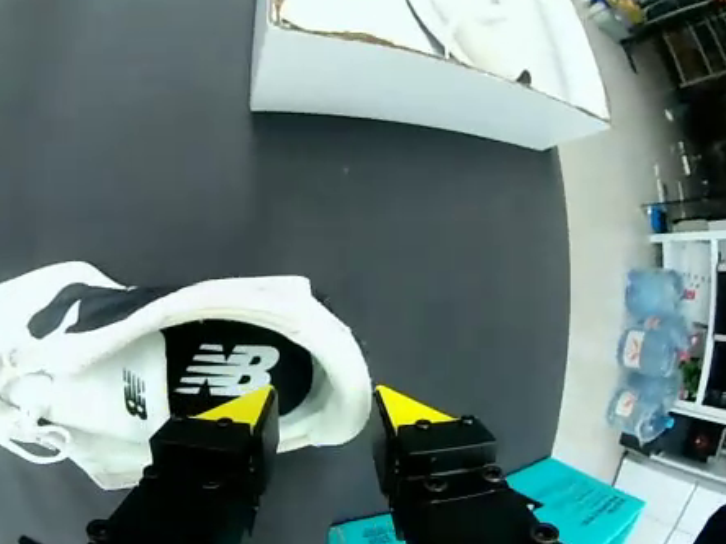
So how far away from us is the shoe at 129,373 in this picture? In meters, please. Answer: Around 0.12 meters
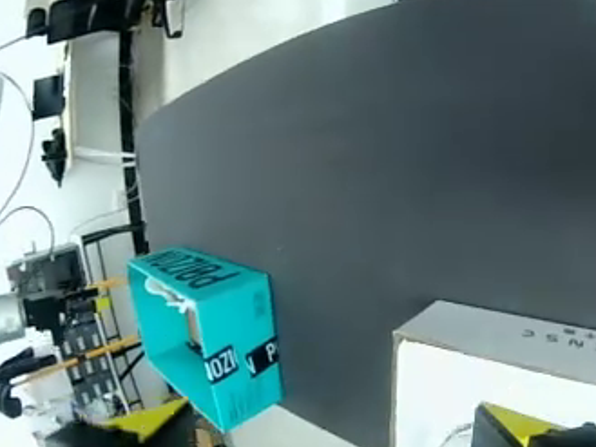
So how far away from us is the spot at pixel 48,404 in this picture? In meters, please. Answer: Around 2.68 meters
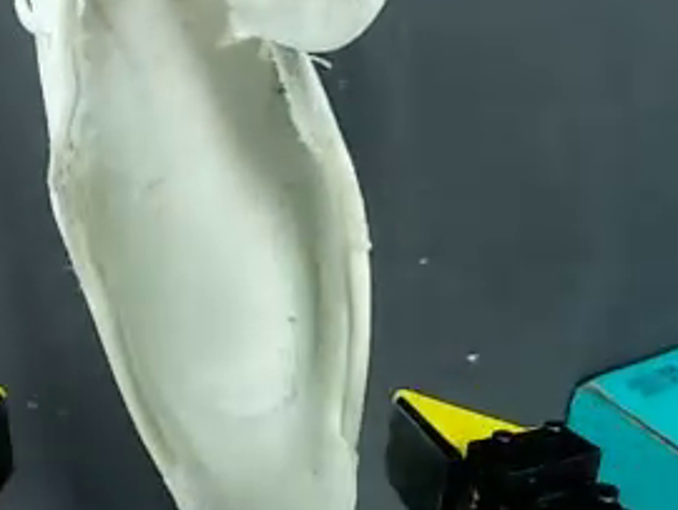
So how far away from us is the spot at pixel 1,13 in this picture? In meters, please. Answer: Around 0.17 meters
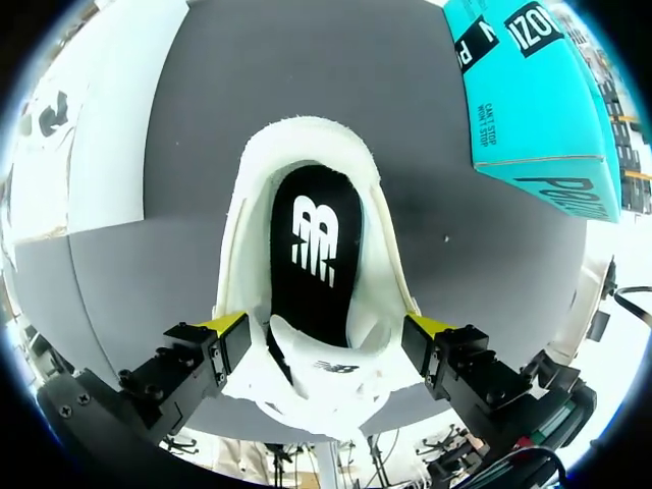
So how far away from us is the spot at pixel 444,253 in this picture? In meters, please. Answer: Around 0.20 meters
